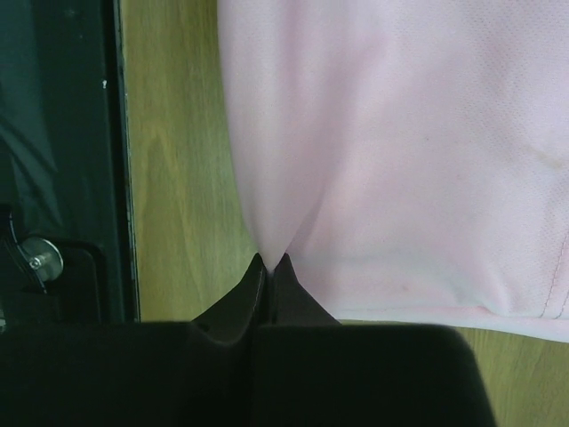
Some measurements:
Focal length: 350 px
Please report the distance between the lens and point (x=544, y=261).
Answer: 16.9 cm
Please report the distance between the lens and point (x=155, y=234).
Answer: 20.9 cm
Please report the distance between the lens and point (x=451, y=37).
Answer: 14.5 cm
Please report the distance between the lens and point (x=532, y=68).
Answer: 14.4 cm
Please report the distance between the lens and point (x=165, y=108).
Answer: 18.6 cm
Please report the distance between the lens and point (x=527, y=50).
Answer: 14.2 cm
